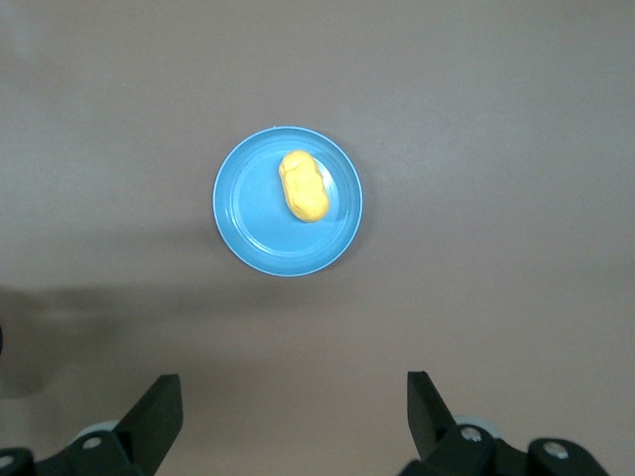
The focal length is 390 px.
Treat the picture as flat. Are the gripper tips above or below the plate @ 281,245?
below
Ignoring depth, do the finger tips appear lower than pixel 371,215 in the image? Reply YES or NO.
YES
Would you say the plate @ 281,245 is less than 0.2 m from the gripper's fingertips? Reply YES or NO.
NO
